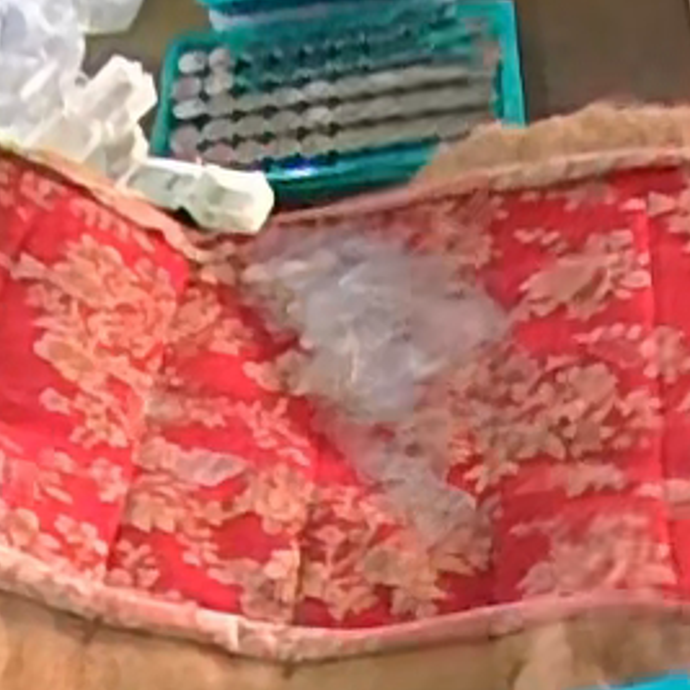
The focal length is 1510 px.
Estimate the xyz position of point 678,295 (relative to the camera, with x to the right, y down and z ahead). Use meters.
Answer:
(0.099, -0.015, 0.448)

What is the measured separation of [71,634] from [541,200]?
0.689ft

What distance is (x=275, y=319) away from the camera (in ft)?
1.57

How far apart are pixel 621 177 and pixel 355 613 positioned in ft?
0.58

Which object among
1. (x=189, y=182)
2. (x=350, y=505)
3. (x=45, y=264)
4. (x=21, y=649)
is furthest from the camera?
(x=189, y=182)

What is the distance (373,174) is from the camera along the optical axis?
0.51m

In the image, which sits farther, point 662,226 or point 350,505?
point 662,226

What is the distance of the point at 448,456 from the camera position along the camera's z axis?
1.419 feet

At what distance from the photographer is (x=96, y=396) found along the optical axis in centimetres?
43.7

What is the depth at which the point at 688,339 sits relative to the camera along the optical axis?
1.426ft

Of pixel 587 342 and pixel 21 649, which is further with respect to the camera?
pixel 587 342

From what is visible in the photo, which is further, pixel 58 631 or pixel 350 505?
pixel 350 505

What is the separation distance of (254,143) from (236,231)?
0.159ft

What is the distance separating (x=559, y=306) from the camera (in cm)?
45.9

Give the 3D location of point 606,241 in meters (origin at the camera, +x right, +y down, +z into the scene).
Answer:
(0.081, -0.032, 0.473)

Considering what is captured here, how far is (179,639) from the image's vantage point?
375 millimetres

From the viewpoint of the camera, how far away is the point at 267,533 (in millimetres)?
406

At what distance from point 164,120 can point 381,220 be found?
0.11 metres

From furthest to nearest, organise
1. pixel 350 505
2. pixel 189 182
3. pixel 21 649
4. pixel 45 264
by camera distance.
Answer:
pixel 189 182, pixel 45 264, pixel 350 505, pixel 21 649

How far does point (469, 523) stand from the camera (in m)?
0.41

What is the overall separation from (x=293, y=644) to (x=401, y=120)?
0.22 meters

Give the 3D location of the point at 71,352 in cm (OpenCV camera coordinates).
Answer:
(-7.9, 0.2, 44.3)

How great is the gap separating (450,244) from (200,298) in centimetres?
8.1
